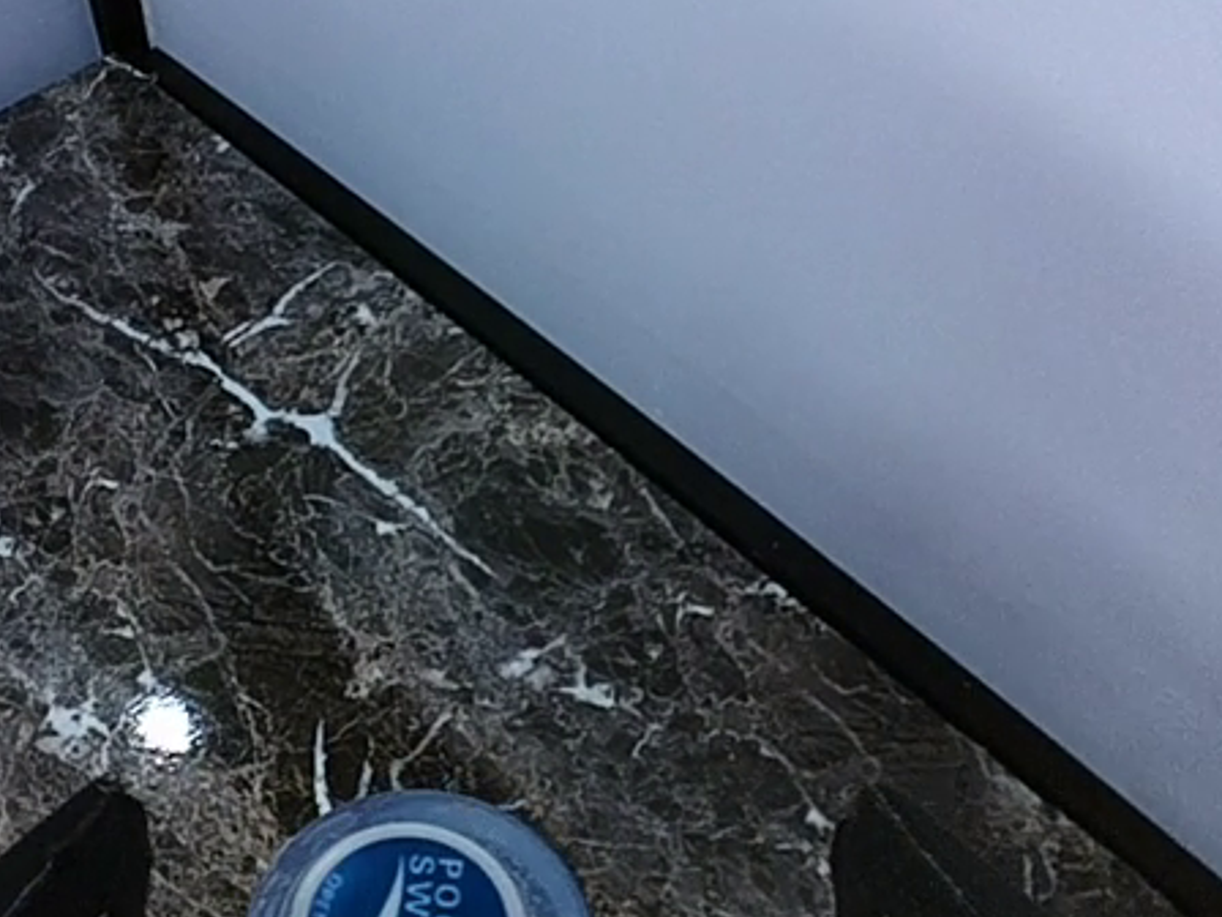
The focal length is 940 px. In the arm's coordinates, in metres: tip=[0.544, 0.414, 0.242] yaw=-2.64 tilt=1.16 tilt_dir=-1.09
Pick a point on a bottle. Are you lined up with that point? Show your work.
Bottle: at (383, 874)
Going straight down, the gripper lands at: (480, 906)
Error right in the image ≈ -0.016 m
Error up in the image ≈ 0.006 m
Image right, in the arm's axes = (cos(yaw), sin(yaw)) = (cos(-2.64), sin(-2.64)) = (-0.877, -0.481)
Image up, in the arm's axes = (-sin(yaw), cos(yaw)) = (0.481, -0.877)
Move = error right × image right + error up × image up = -0.016 × (-0.877, -0.481) + 0.006 × (0.481, -0.877) = (0.017, 0.002) m
New position = tip + move = (0.544, 0.414) + (0.017, 0.002) = (0.561, 0.416) m
Distance to move = √(0.017² + 0.002²) = 0.017 m
Lined up (within 0.02 m)? 0.017 < 0.02, so yes
